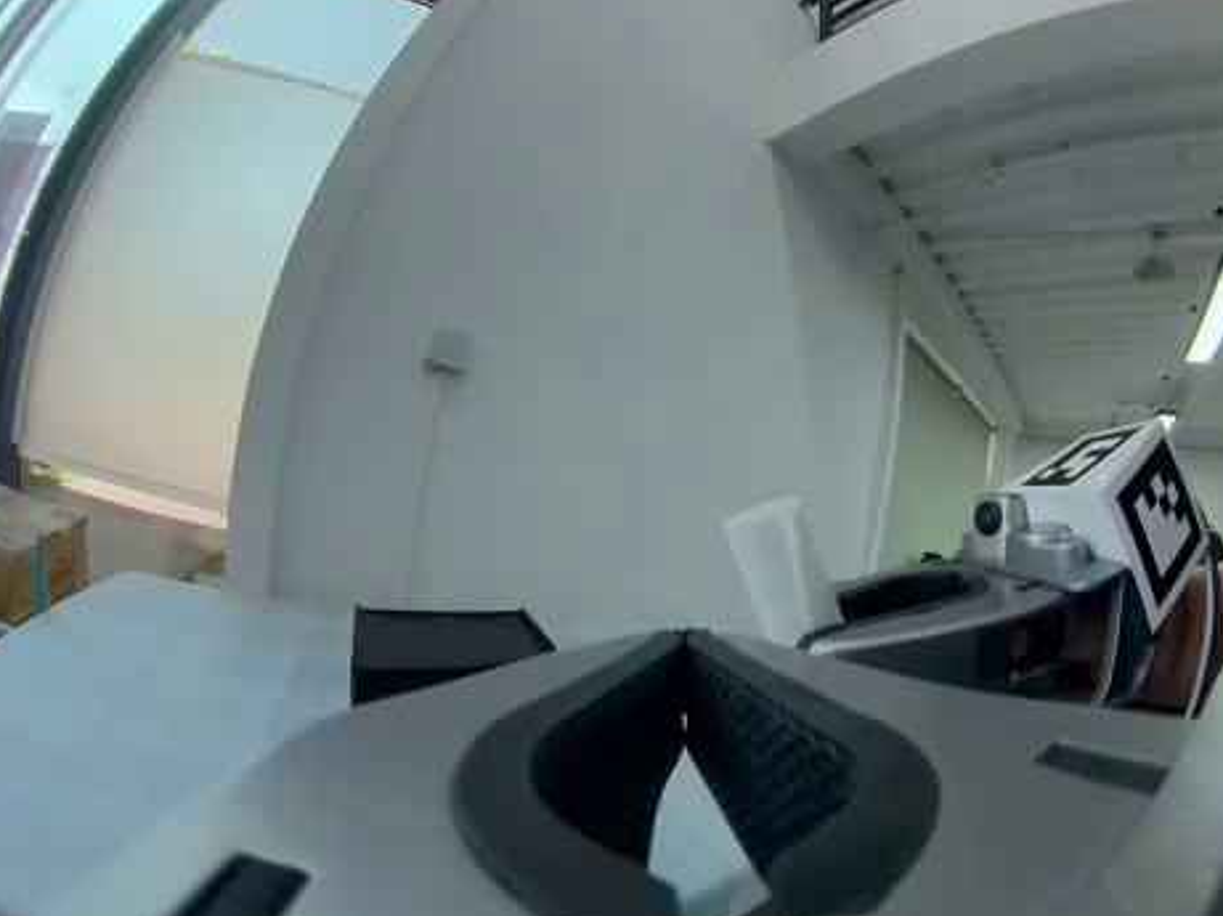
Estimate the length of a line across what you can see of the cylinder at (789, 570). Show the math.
Actual size ≈ 3.0 cm
Opposite edges: (744, 587), (819, 560)
Size in the image = √((819 - 744)² + (587 - 560)²) = 80 px
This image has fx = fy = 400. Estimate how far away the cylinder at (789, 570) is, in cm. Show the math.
Distance from the camera = focal length · actual size / size in the image = 400 · 3.0 / 80 = 15.0 cm
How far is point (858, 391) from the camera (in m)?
1.785
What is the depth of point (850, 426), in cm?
175.0
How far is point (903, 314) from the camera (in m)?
2.018
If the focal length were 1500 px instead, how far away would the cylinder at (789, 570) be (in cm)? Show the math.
Distance from the camera = focal length · actual size / size in the image = 1500 · 3.0 / 80 = 56.2 cm
